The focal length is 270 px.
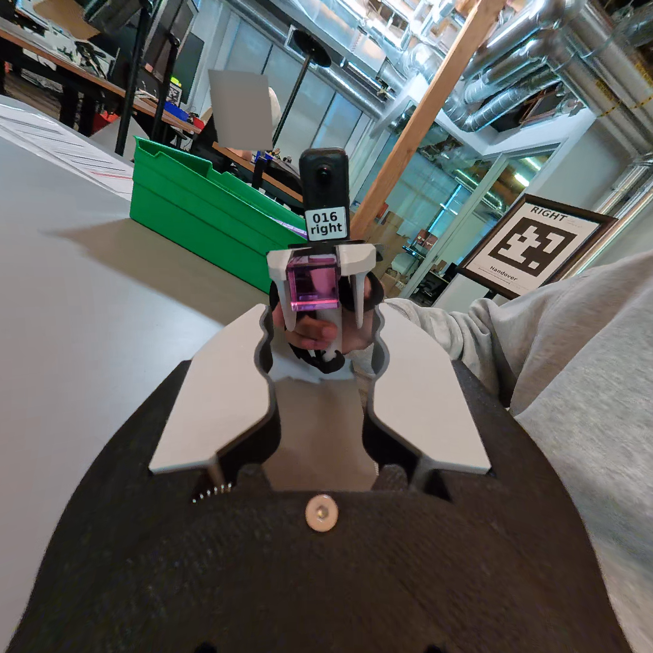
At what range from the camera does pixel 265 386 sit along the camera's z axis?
81 millimetres

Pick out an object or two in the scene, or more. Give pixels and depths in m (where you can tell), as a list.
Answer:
- green bin (198, 198): 0.358 m
- framed marker sign (530, 247): 0.796 m
- clear purple cube (312, 282)
- grey table (70, 282): 0.227 m
- grey sleeve (565, 353): 0.286 m

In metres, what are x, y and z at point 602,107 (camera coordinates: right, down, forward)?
(2.092, -1.657, 2.077)

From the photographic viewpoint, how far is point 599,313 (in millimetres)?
275

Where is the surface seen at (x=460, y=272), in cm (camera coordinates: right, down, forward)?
(43.0, -17.3, 87.7)

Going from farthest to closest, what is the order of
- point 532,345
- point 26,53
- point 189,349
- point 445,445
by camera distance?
1. point 26,53
2. point 532,345
3. point 189,349
4. point 445,445

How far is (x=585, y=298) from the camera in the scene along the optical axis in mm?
287

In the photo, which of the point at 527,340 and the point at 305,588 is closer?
the point at 305,588

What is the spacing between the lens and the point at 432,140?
4958 mm

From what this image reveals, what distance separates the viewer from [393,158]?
8.471 feet

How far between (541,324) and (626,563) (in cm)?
21.4

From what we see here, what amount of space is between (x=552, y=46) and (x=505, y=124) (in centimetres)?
186.5

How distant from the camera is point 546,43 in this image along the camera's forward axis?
1.893 meters

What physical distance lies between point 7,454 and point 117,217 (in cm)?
34.4

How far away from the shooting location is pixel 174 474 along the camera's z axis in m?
0.060

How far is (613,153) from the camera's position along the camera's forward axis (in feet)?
7.966

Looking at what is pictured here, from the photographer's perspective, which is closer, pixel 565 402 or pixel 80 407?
pixel 80 407

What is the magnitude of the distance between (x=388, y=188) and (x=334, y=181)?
2829 millimetres
